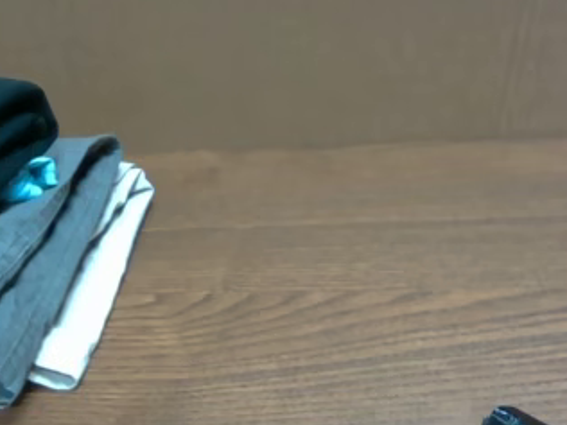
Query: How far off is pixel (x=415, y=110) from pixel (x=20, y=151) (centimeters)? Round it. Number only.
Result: 39
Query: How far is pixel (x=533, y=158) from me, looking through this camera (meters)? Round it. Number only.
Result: 0.58
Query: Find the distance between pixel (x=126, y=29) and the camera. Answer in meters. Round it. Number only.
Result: 0.55
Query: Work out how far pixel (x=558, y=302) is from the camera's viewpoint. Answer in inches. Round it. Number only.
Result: 15
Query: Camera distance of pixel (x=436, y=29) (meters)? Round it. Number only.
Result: 0.57
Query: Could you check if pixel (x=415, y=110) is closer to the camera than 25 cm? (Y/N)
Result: N
